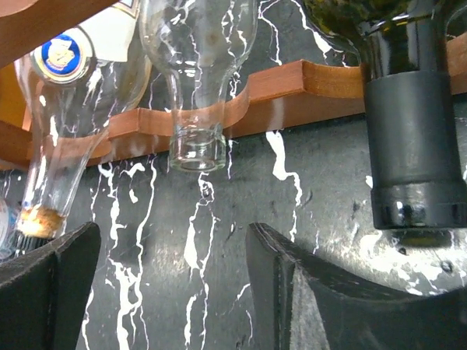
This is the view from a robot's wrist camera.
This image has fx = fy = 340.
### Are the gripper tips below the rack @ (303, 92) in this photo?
Yes.

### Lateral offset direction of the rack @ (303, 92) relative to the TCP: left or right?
Right.

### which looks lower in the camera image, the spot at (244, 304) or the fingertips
The spot at (244, 304).

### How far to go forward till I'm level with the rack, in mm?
45 mm.

